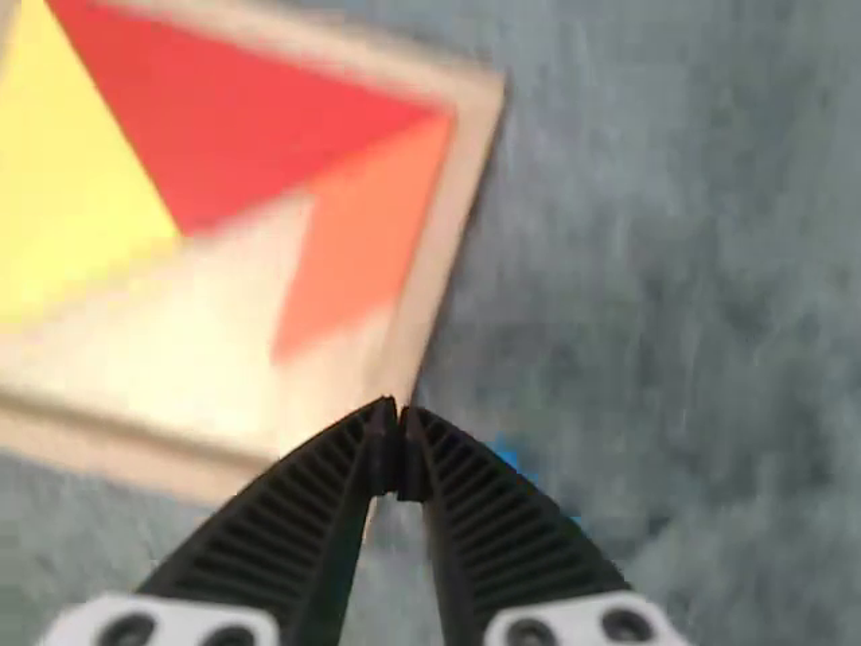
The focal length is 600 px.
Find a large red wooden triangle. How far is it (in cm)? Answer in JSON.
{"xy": [229, 124], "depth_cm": 14.0}
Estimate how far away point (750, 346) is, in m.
0.162
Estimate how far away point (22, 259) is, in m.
0.140
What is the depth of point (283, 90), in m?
0.140
